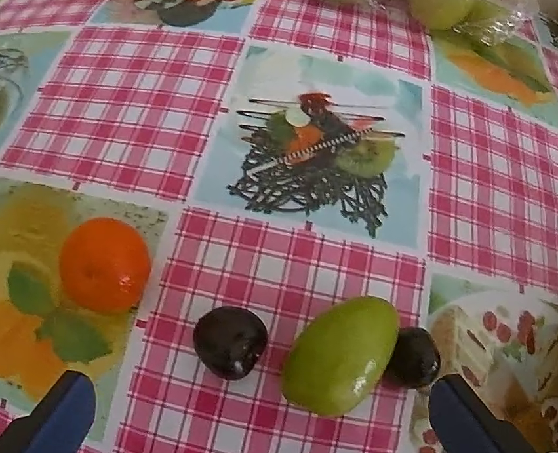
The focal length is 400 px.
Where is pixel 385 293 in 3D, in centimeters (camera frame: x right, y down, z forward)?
(5.1, 3.1, 18.7)

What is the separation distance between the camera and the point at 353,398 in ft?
0.46

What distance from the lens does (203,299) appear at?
0.18 meters

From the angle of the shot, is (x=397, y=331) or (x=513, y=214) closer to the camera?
(x=397, y=331)

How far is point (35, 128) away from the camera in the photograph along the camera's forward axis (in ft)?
0.70

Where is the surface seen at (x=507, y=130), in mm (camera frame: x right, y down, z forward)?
(154, -67, 237)

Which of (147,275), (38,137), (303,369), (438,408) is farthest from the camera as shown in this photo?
(38,137)

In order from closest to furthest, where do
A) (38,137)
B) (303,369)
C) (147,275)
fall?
(303,369) → (147,275) → (38,137)

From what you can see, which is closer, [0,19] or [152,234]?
[152,234]

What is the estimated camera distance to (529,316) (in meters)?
0.19

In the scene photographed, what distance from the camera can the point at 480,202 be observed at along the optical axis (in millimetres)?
213

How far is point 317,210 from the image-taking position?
7.94 inches

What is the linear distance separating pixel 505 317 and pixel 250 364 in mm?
135

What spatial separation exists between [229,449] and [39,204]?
158 mm

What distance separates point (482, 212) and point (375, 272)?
79mm

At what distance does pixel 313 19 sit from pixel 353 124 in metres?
0.10

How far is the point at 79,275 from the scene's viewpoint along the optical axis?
14.9 centimetres

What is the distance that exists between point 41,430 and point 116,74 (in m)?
0.22

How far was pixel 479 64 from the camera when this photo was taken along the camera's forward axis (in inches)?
10.29

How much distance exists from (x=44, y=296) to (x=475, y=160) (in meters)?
0.25

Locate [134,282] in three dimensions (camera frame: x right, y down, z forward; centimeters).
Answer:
(-5.9, 2.2, 15.7)

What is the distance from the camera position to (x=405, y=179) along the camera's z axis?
0.702ft

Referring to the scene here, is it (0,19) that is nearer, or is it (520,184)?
(520,184)
